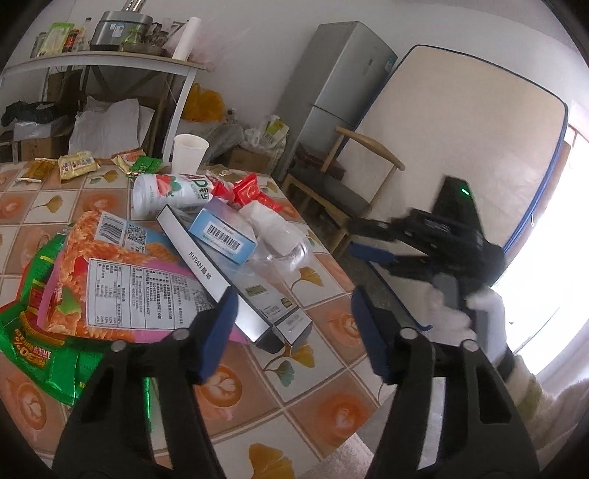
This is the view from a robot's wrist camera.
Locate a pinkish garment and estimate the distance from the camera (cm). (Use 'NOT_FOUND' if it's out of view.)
NOT_FOUND
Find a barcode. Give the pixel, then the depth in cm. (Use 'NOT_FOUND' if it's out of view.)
[225, 232], 23.0 centimeters
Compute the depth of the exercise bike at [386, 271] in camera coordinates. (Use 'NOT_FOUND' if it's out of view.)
NOT_FOUND
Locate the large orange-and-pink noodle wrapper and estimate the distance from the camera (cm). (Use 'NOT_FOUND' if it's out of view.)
[122, 287], 13.9 centimeters
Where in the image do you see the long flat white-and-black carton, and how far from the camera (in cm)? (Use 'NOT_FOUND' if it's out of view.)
[221, 280], 20.4 centimeters
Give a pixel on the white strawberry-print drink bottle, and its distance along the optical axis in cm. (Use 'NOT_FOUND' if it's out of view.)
[166, 192], 27.2 centimeters
